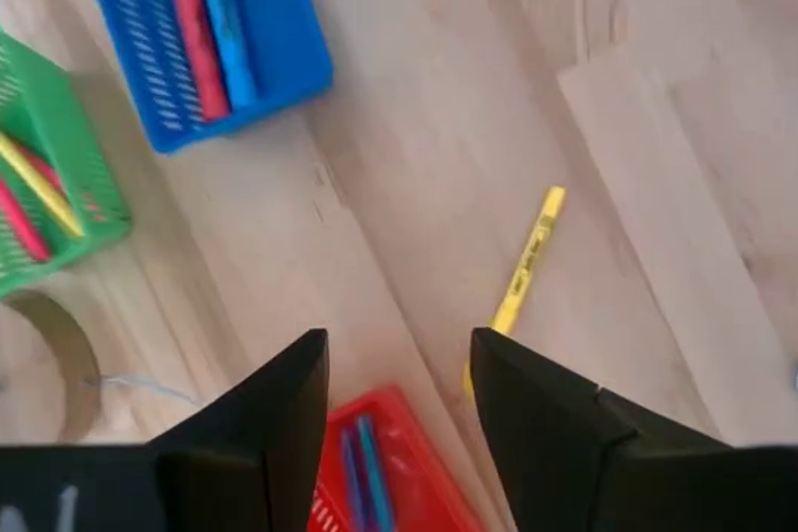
(1) Is the pink marker at (25, 234) farther from the right or left edge of the photo? Format: JSON
Solution: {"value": "right"}
(2) A robot computes the horizontal offset from the pink marker at (25, 234) to the blue marker at (235, 58) in image pixels, with x increasing rightward. Is that offset positive or negative? Format: JSON
Solution: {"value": "positive"}
(3) Suppose a half-photo thumbnail must exclude the yellow marker at (52, 200). Which half, right or left, should it show? Format: JSON
Solution: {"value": "right"}
(4) Counting the blue marker at (235, 58) and the yellow marker at (52, 200), how many lie further left in the image than the yellow marker at (52, 200): none or one? Format: JSON
Solution: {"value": "none"}
